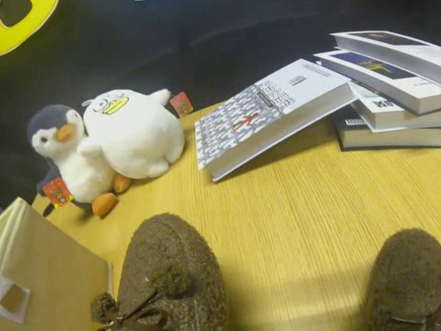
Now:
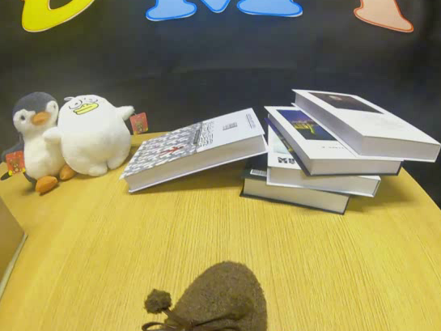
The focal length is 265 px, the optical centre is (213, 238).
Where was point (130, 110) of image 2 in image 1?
[166, 93]
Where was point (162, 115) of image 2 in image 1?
[200, 90]
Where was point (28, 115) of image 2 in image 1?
[49, 134]
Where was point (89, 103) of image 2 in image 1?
[116, 99]
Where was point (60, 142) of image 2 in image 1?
[102, 152]
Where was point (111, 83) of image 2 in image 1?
[126, 74]
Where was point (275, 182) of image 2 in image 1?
[381, 128]
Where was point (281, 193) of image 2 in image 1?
[387, 139]
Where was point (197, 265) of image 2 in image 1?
[346, 242]
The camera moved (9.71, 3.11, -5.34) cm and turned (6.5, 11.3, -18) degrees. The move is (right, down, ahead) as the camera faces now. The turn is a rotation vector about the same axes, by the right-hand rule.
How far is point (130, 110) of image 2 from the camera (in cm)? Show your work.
In image 1: (166, 93)
Lens distortion: too large to triangulate
Estimated depth ≈ 49.0 cm
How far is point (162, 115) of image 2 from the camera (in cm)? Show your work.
In image 1: (200, 90)
Lens distortion: too large to triangulate
Estimated depth ≈ 60.0 cm
